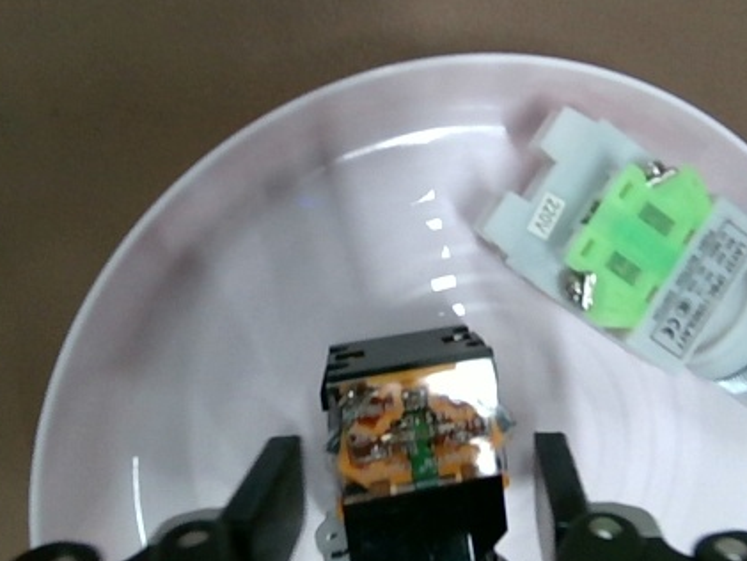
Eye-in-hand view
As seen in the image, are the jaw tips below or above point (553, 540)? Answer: above
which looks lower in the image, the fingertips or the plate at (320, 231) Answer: the fingertips
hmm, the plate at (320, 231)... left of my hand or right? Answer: left
